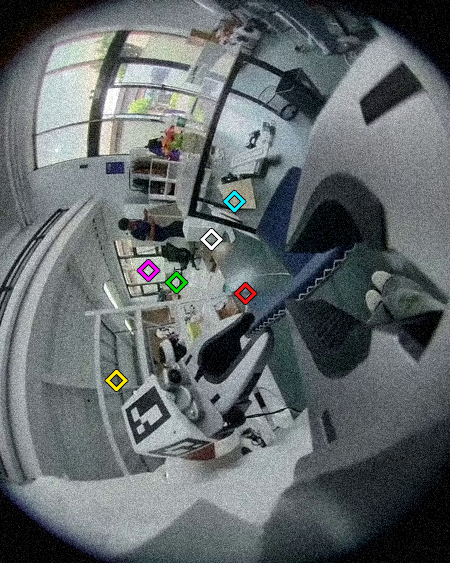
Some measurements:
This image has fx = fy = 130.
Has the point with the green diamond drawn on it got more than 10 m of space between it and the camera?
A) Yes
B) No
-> B) No
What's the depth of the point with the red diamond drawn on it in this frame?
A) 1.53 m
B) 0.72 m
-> A) 1.53 m
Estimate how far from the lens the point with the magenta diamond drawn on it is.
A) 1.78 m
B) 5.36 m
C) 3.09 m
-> B) 5.36 m
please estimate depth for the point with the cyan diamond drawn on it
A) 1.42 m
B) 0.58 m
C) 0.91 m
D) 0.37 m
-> A) 1.42 m
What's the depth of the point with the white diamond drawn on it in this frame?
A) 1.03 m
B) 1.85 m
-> B) 1.85 m
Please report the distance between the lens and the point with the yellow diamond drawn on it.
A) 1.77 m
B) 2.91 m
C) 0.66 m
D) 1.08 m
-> D) 1.08 m
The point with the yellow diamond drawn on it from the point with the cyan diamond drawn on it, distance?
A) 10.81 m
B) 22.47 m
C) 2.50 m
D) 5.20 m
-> C) 2.50 m
